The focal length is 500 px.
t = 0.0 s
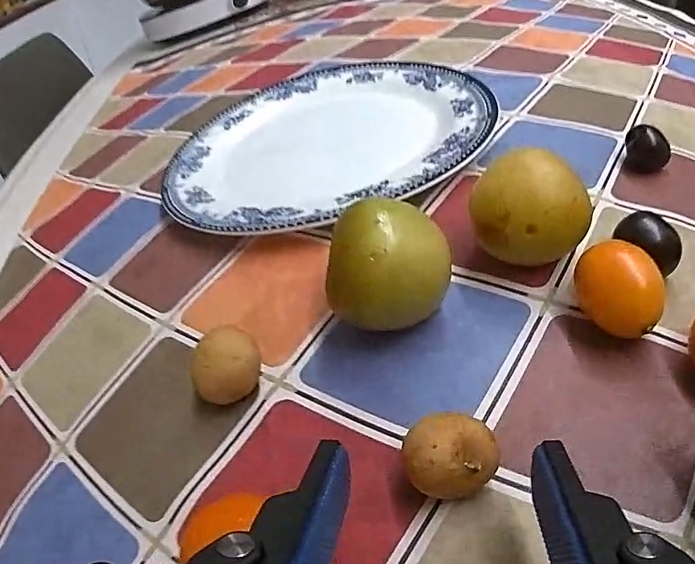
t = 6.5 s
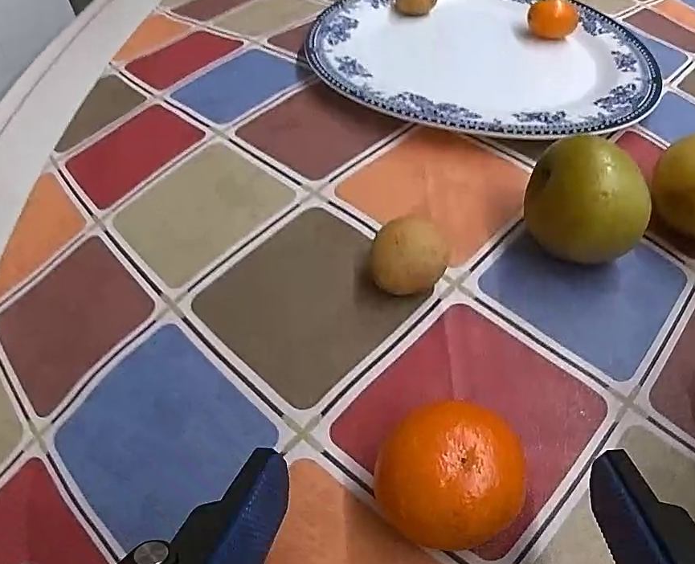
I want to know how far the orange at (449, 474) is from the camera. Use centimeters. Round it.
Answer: 11
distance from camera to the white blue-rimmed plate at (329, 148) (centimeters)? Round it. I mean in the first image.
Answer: 30
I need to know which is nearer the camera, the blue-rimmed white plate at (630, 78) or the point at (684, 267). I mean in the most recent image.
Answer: point at (684, 267)
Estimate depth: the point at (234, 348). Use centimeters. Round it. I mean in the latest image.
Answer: 17
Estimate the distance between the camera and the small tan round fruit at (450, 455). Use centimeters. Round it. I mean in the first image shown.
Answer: 12
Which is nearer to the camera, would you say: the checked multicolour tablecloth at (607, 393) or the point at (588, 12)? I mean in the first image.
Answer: checked multicolour tablecloth at (607, 393)
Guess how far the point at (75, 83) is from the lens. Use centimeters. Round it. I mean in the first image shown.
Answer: 87
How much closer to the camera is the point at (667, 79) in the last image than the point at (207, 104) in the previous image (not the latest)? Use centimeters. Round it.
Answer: 18
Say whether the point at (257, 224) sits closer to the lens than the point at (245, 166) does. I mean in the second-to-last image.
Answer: yes
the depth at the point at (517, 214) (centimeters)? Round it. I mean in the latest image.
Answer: 20
